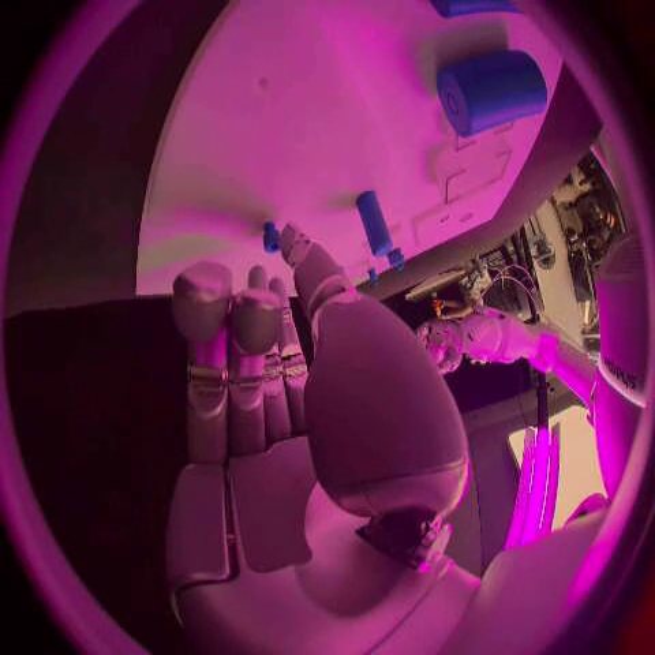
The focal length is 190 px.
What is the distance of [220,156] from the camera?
0.063 metres

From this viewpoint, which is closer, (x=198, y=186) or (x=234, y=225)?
(x=198, y=186)

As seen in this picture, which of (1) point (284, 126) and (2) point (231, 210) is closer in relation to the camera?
(1) point (284, 126)

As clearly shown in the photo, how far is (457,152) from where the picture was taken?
0.090 metres

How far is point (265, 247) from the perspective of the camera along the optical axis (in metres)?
0.116

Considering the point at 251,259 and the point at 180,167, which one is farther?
the point at 251,259

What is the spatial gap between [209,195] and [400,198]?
15.3 centimetres

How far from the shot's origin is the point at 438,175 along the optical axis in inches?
4.63

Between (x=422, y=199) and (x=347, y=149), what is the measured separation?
10.9 cm

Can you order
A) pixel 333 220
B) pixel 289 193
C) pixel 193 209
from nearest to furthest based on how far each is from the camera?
pixel 193 209
pixel 289 193
pixel 333 220

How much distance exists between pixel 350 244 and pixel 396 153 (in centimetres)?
11.1

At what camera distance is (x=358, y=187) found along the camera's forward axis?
4.69 inches

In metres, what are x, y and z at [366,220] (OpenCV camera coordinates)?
(0.030, -0.059, 0.118)

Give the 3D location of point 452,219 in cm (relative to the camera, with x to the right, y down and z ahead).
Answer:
(17.8, -11.9, 20.0)

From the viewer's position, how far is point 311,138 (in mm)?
74

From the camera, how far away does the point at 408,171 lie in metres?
0.114

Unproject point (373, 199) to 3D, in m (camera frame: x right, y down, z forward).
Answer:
(0.036, -0.072, 0.116)

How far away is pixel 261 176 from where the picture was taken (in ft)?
0.275

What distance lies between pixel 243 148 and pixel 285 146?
0.021 metres

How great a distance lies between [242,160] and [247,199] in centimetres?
2.6

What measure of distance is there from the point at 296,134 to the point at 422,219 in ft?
0.588

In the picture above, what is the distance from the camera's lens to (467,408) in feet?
7.438

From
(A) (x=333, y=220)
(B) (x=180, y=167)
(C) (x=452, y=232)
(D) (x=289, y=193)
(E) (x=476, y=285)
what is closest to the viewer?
(B) (x=180, y=167)
